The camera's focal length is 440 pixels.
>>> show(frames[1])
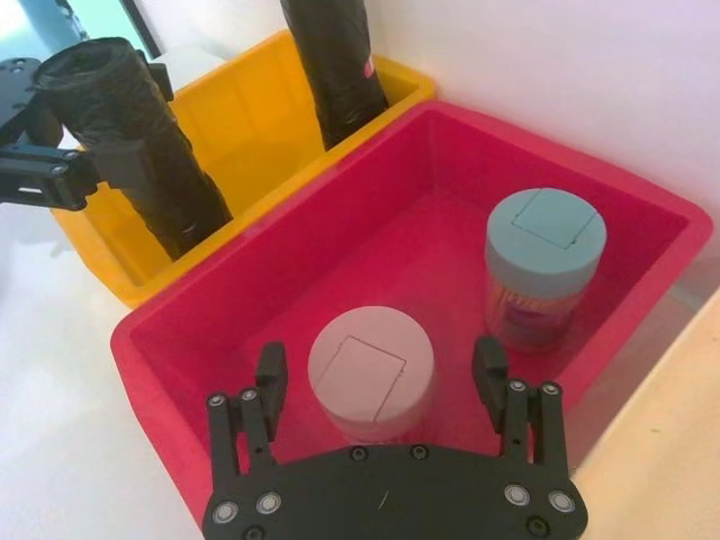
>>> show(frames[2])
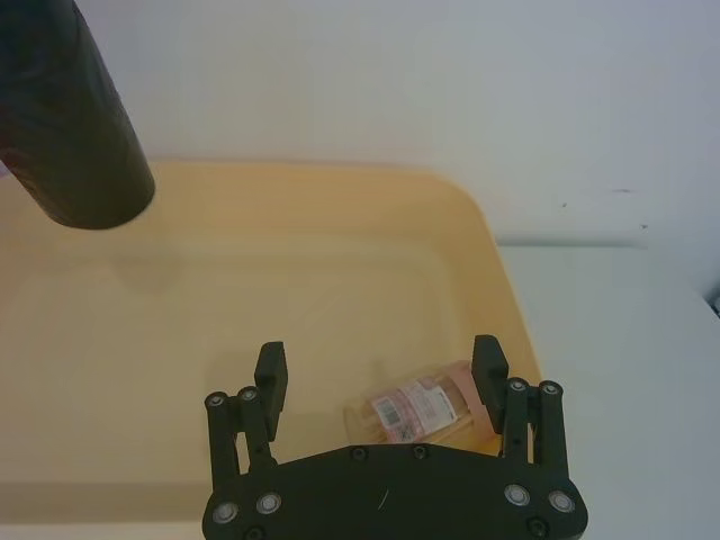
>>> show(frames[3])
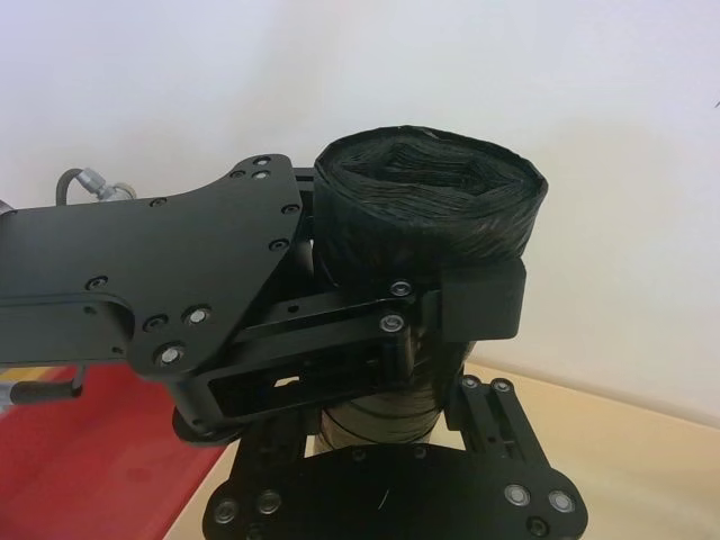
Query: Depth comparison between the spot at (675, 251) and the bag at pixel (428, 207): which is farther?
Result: the spot at (675, 251)
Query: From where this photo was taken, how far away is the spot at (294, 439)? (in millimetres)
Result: 127mm
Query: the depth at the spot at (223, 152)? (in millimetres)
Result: 349mm
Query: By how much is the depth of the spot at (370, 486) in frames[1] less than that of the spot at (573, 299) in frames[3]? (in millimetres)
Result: 190mm
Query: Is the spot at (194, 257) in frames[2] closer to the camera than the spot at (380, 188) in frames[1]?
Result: no
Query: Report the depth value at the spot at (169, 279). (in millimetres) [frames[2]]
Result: 351mm
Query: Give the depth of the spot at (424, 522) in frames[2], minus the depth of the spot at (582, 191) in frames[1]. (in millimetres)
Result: -140mm
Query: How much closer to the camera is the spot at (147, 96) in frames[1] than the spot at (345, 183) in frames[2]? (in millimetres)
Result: 153mm
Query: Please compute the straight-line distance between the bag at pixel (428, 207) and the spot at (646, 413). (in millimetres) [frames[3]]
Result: 289mm
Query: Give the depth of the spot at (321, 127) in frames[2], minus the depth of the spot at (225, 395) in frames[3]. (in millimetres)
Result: 238mm
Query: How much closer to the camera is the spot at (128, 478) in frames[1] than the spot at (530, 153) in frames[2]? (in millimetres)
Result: 103mm
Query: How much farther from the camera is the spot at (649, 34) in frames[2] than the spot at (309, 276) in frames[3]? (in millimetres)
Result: 156mm
